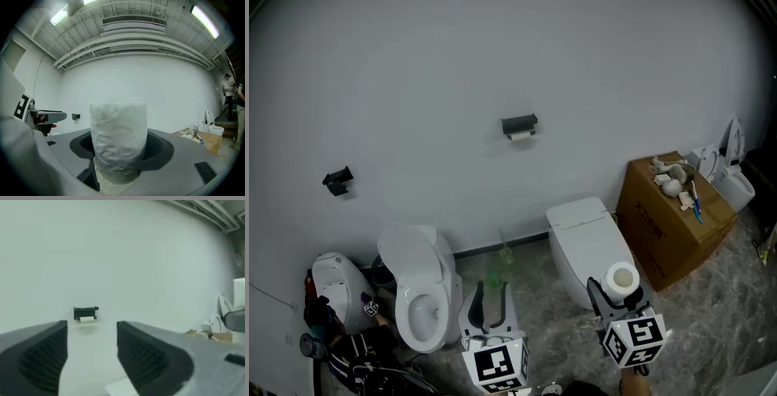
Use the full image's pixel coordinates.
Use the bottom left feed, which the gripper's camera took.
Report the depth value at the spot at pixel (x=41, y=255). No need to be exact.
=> Approximately 80cm
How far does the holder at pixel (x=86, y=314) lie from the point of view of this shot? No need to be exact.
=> Approximately 94cm
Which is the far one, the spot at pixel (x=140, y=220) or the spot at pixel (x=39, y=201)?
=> The spot at pixel (x=140, y=220)
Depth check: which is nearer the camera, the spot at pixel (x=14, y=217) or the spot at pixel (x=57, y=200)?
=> The spot at pixel (x=14, y=217)
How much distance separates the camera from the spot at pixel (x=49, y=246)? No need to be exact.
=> Approximately 82cm
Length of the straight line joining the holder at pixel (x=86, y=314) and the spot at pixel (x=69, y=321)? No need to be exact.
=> Approximately 15cm
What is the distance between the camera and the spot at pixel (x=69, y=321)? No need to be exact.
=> Approximately 92cm
